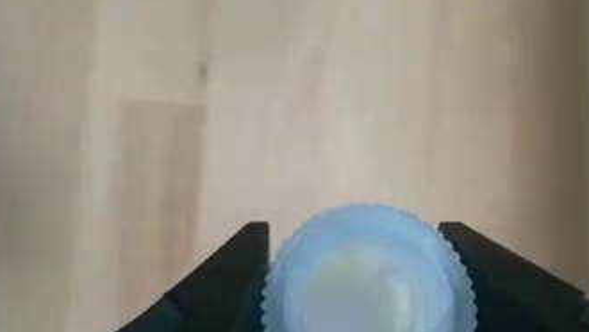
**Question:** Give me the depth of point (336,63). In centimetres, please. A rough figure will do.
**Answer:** 25 cm

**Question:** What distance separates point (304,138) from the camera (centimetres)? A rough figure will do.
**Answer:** 24 cm

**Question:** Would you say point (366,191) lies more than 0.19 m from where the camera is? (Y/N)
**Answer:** Y

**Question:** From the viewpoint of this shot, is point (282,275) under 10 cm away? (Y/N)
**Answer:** Y

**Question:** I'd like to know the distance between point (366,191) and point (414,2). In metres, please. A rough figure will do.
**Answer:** 0.09 m

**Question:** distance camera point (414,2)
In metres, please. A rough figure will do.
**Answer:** 0.26 m

